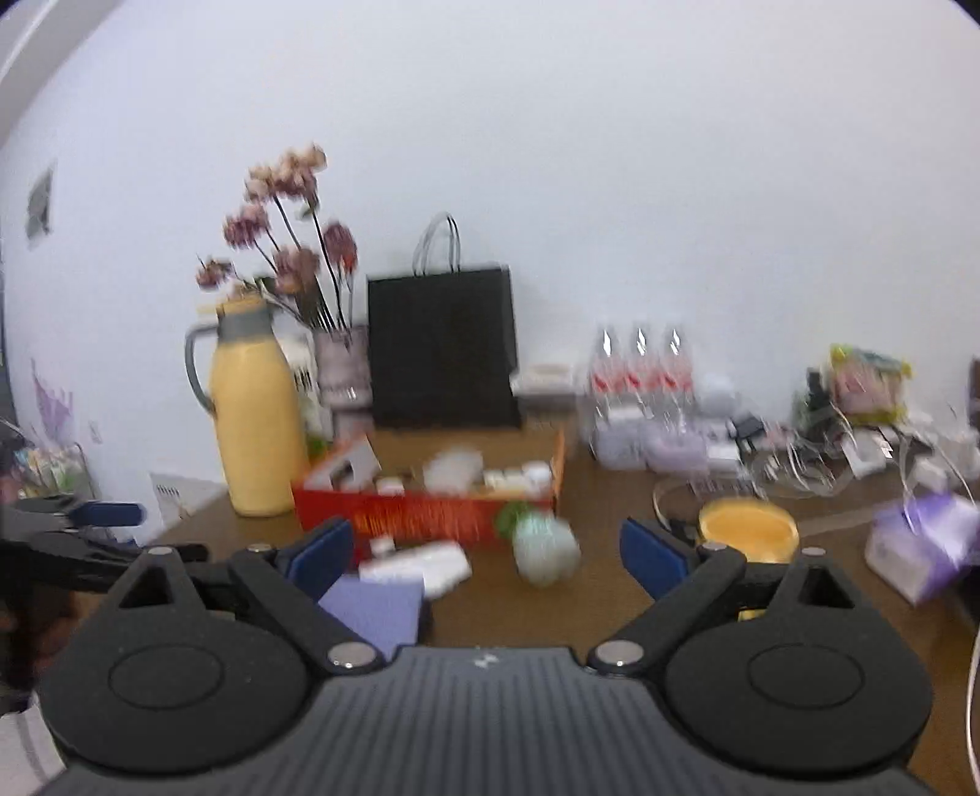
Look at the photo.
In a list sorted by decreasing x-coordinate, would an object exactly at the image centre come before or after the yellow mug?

after

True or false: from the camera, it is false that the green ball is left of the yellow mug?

false

